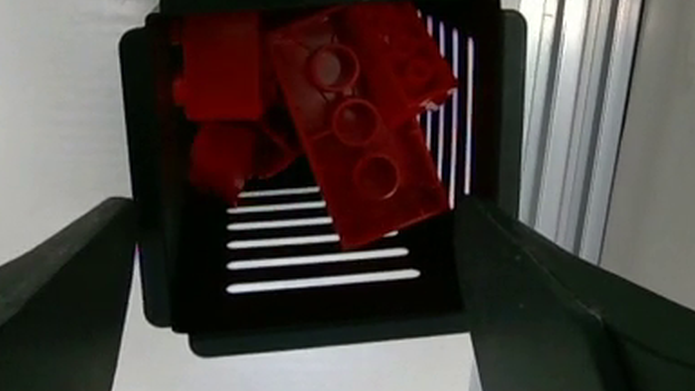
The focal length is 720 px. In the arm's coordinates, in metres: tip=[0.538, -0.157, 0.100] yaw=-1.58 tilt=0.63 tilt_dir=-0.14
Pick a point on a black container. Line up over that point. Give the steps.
Black container: at (314, 333)
Spot straight below the gripper: (267, 96)
Error right in the picture ≈ 0.004 m
Error up in the picture ≈ -0.034 m
Picture right, in the arm's axes = (cos(yaw), sin(yaw)) = (cos(-1.58), sin(-1.58)) = (-0.009, -1.000)
Picture up, in the arm's axes = (-sin(yaw), cos(yaw)) = (1.000, -0.009)
Move = error right × picture right + error up × picture up = 0.004 × (-0.009, -1.000) + (-0.034) × (1.000, -0.009) = (-0.034, -0.004) m
New position = tip + move = (0.538, -0.157) + (-0.034, -0.004) = (0.504, -0.161) m
Distance to move = √((-0.034)² + (-0.004)²) = 0.034 m
Lined up to begin with (within 0.02 m)? 0.034 ≥ 0.02, so no
